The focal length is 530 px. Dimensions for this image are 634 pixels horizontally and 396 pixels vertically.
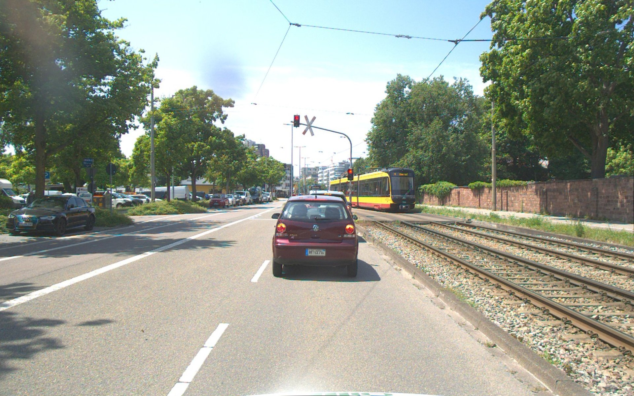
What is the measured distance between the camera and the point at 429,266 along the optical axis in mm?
11690

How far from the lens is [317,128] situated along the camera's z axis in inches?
1380

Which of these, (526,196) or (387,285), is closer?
(387,285)

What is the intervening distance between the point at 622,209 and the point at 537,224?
6704 mm

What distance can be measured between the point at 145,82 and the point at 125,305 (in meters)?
22.3

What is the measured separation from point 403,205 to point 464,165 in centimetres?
3838

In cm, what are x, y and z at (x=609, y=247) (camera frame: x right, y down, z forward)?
(830, 144, 1543)

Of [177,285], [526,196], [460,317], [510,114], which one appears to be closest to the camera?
[460,317]

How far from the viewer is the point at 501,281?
9.52 meters

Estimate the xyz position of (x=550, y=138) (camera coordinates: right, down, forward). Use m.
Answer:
(12.47, -2.92, 29.14)

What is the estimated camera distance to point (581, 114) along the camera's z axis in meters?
26.1

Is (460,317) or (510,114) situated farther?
(510,114)

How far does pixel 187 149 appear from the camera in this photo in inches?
2058

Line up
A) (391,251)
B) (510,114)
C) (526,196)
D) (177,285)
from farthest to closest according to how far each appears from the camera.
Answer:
1. (526,196)
2. (510,114)
3. (391,251)
4. (177,285)

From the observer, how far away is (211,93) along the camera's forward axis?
181ft

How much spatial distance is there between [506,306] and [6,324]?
648 centimetres

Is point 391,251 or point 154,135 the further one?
point 154,135

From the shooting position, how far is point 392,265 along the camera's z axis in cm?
1178

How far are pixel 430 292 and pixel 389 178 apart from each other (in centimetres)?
3392

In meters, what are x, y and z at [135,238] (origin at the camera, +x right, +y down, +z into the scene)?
(-6.36, 1.43, 18.12)

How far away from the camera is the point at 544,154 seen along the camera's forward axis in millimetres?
31854

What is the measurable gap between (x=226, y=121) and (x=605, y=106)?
39.3 meters

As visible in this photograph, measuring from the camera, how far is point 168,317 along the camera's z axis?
6514mm
